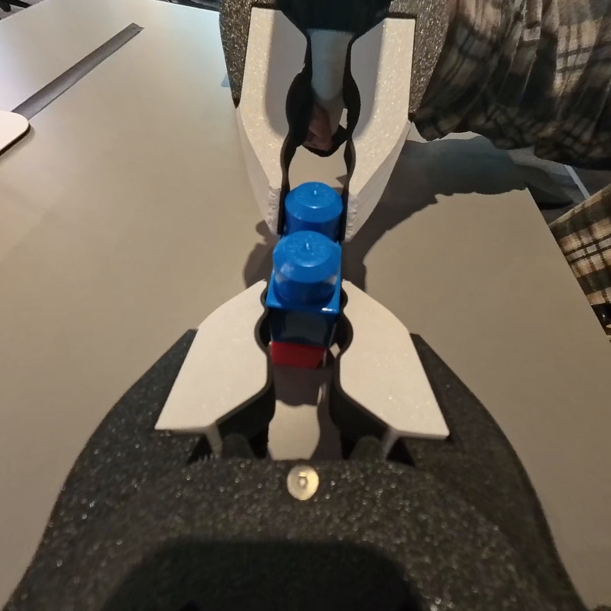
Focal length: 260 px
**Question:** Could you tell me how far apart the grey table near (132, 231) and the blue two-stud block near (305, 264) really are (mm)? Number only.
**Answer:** 199

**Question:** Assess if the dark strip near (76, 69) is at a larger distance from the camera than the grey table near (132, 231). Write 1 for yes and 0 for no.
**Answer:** 1

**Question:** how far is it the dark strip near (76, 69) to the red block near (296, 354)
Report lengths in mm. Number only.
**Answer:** 491

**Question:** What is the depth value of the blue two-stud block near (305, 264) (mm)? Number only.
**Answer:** 93

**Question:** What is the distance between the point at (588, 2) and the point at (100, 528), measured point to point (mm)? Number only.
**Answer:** 401

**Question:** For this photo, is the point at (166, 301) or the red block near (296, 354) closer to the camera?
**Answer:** red block near (296, 354)

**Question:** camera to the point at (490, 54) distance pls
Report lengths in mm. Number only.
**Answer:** 192

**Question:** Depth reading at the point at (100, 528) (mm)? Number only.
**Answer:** 45

